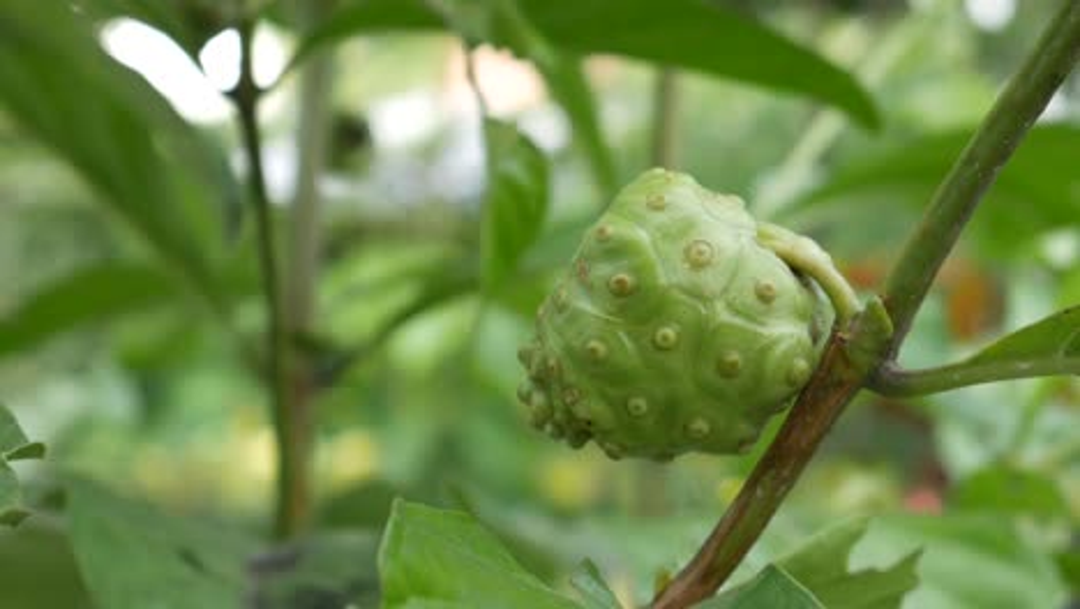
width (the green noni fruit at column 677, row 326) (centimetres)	5.9
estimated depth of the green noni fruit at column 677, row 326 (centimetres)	53.4
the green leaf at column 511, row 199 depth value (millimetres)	635
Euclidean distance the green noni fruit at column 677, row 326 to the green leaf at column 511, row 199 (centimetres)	11.2
